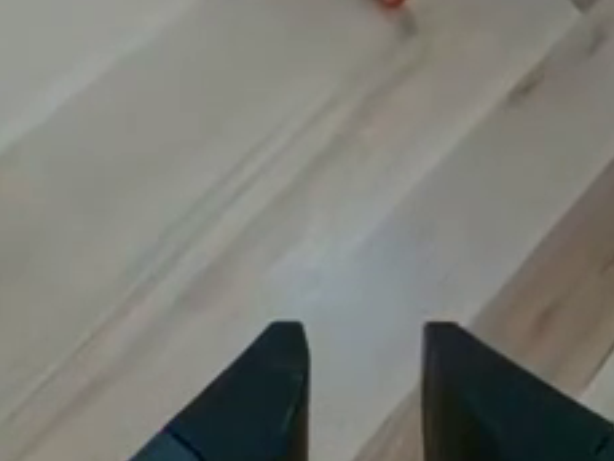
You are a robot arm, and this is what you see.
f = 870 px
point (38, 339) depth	0.238 meters
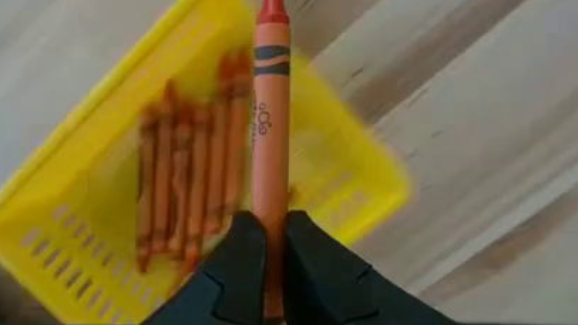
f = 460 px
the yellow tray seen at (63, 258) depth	0.215 meters
